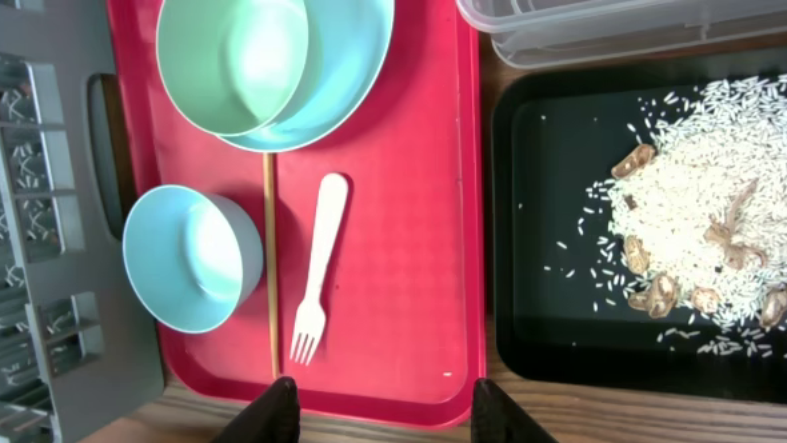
how much to nudge the hand left or right for the pale blue-green bowl at (351, 24)
A) 2.4 cm right
B) 2.4 cm left
-> B
how much to nudge the hand left or right for the shallow black rectangular tray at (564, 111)
A) 11.3 cm right
B) 11.3 cm left
-> A
how much to nudge the hand left or right for the fork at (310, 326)
A) 6.3 cm right
B) 6.3 cm left
-> B
how much to nudge the hand left or right for the pale green round bowl at (232, 42)
A) 11.8 cm right
B) 11.8 cm left
-> B
How far ahead, along the approach direction, is the shallow black rectangular tray from the gripper fingers?
A) 4.6 cm
B) 21.0 cm
C) 44.9 cm
D) 9.8 cm
-> B
How much more must the gripper move forward for its fingers to be level with the fork?
A) 36.1 cm
B) 22.3 cm
C) 58.3 cm
-> B
How much reach is still needed along the approach axis to get level with the pale blue-green bowl at (351, 24)?
A) 49.1 cm
B) 26.1 cm
-> B
